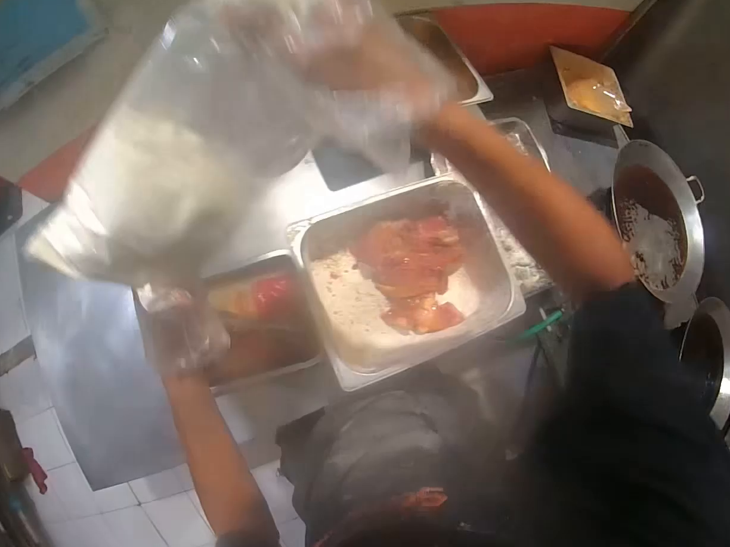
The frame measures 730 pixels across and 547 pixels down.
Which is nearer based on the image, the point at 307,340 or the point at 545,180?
the point at 545,180

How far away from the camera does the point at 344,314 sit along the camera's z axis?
664mm

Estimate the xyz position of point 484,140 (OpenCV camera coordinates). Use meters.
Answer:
(0.074, -0.082, 0.208)

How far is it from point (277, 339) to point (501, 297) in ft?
1.326

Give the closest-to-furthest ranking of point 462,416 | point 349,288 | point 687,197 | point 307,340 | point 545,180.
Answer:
1. point 545,180
2. point 462,416
3. point 307,340
4. point 349,288
5. point 687,197

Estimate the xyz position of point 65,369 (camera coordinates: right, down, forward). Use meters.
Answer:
(-0.614, 0.197, 0.539)

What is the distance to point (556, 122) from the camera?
1055mm

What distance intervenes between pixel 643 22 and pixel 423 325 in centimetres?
136.8

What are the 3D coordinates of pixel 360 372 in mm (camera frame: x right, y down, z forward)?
(-7, 146, 525)

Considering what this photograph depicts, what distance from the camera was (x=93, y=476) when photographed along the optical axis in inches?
18.16

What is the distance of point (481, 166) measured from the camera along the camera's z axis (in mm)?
224

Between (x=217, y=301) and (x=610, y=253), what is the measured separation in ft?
1.903

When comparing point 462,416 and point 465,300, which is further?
point 465,300

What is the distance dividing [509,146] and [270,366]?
555 mm

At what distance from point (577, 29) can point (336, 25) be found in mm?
1146

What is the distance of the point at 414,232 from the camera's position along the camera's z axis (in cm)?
65.3

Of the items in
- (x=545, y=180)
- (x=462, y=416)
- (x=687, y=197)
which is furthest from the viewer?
(x=687, y=197)

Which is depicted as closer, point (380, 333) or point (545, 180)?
point (545, 180)

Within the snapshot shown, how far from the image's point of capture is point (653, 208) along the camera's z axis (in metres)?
0.825

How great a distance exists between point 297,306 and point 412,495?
0.425 meters

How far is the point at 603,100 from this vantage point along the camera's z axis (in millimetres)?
1012

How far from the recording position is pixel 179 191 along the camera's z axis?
203 mm

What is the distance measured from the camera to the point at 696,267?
0.791m
